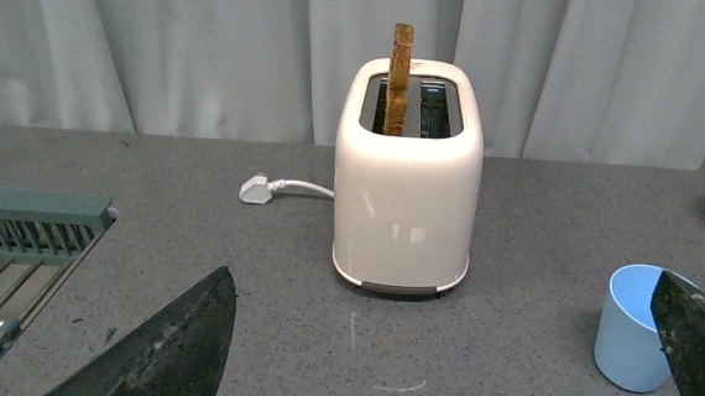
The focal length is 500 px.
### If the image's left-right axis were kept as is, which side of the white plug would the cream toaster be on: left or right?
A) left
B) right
B

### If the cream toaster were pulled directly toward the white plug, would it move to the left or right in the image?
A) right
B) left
B

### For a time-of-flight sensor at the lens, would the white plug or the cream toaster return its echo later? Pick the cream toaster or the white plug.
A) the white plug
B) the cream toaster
A

